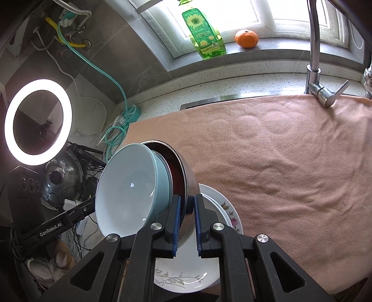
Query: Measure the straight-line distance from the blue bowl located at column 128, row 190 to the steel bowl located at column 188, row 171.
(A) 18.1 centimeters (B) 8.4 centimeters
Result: (B)
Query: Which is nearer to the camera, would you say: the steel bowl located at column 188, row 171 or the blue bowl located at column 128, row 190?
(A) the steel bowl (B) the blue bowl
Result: (A)
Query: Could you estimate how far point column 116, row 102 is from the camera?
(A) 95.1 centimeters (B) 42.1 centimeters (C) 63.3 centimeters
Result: (C)
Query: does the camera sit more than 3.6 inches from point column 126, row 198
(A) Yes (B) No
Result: (A)
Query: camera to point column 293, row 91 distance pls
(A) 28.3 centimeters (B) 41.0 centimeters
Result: (A)
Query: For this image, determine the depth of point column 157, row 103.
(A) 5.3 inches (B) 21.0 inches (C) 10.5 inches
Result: (B)
